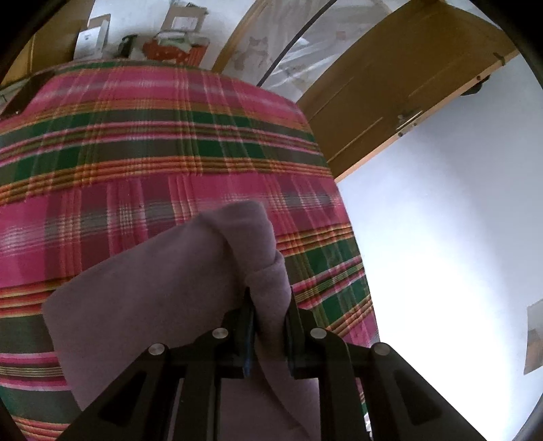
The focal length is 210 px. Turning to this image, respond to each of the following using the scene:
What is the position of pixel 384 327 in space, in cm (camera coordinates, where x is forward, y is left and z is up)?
(117.7, -79.5, -61.9)

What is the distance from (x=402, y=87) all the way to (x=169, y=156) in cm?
114.3

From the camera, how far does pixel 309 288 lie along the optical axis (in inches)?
10.76

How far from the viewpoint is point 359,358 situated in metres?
0.064

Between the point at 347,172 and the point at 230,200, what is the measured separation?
943 mm

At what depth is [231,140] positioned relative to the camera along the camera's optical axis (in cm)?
30.3

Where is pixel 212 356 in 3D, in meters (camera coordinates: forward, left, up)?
(0.065, 0.020, -0.043)

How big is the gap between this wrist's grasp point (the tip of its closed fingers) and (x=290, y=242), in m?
0.160

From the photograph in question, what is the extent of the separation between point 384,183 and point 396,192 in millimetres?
100

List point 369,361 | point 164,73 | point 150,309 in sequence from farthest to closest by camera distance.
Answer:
point 164,73
point 150,309
point 369,361

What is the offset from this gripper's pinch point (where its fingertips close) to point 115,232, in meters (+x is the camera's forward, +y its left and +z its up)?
(0.037, 0.154, 0.040)

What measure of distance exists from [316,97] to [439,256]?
144.0 cm

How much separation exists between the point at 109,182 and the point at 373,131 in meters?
1.098

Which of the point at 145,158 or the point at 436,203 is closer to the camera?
the point at 145,158

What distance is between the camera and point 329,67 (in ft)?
4.074

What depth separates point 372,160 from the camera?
45.75 inches

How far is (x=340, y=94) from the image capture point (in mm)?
1108

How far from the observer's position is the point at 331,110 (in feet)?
3.854

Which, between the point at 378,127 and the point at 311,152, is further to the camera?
the point at 378,127

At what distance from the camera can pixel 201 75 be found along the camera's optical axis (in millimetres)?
334

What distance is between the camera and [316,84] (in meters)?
1.373

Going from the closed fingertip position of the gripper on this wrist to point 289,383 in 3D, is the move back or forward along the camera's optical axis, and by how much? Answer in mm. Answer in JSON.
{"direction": "back", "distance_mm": 44}

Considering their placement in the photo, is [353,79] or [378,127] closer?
[378,127]

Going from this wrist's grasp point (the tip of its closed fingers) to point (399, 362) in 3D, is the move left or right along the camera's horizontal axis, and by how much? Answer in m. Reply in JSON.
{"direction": "right", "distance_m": 0.047}

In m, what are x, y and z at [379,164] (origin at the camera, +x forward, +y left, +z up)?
(1.123, -0.700, 0.462)

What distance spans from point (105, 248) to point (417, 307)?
1.431 meters

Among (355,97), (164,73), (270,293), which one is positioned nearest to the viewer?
(270,293)
